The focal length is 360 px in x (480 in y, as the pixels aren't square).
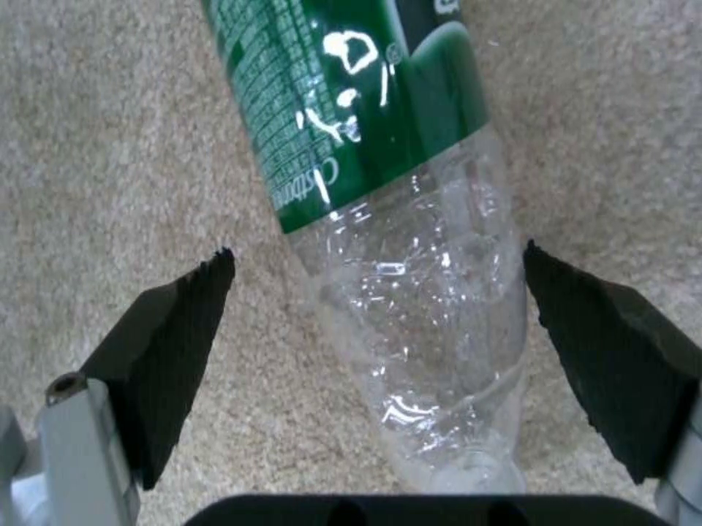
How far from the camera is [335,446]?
0.470 ft

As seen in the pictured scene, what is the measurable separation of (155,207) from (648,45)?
17.9cm

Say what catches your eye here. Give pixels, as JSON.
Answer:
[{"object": "green-labelled bottle", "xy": [409, 277]}]

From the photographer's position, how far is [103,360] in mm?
73

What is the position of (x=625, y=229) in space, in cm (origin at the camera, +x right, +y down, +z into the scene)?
(8.9, -0.8, 11.5)

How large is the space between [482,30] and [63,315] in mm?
195

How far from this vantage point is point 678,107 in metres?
0.108

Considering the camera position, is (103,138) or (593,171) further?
(103,138)

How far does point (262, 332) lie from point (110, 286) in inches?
2.83

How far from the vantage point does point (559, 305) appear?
0.342ft

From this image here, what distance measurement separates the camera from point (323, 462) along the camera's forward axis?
145mm

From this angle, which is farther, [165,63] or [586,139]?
[165,63]

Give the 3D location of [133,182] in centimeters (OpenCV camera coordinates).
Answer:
(-9.0, -2.5, 14.7)

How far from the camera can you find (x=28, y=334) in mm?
166

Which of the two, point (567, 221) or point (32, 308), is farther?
point (32, 308)

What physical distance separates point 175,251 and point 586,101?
155 millimetres

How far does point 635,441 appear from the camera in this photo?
0.266 feet

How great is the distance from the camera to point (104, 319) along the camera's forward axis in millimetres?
158
